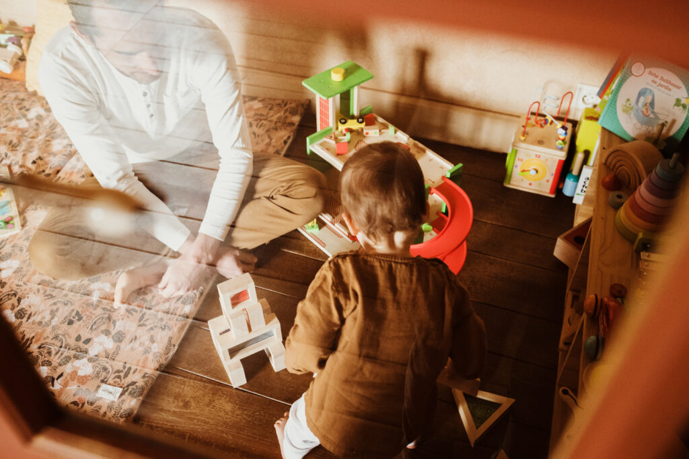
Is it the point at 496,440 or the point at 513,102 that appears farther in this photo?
the point at 496,440

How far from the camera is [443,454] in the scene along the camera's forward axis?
1.17 metres

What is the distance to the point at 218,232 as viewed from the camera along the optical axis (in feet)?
3.47

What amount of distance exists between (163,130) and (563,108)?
27.8 inches

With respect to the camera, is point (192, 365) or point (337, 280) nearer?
point (337, 280)

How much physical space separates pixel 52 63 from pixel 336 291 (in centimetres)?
58

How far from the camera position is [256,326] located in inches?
47.2

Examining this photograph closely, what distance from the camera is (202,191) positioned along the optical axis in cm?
104

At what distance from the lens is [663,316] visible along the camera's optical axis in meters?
0.35

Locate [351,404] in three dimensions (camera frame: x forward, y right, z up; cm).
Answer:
(93, 1, -34)

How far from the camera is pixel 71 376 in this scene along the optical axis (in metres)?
0.94

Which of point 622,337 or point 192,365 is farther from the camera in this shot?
point 192,365

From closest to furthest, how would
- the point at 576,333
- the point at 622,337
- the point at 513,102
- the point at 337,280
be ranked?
the point at 622,337, the point at 513,102, the point at 337,280, the point at 576,333

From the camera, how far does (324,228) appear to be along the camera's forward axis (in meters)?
1.23

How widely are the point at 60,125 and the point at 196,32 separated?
0.32 m

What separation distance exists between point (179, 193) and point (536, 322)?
947 mm

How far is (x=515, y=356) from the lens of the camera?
1334 mm

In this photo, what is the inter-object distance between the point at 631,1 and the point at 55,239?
101 centimetres

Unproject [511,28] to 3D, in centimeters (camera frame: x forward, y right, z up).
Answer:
(31, 11, 13)

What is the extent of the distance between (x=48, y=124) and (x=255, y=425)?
2.76ft

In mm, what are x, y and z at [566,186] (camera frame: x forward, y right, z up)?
(1339, 612, 119)

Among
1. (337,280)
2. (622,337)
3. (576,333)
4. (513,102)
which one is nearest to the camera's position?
(622,337)

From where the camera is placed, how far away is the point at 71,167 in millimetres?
815
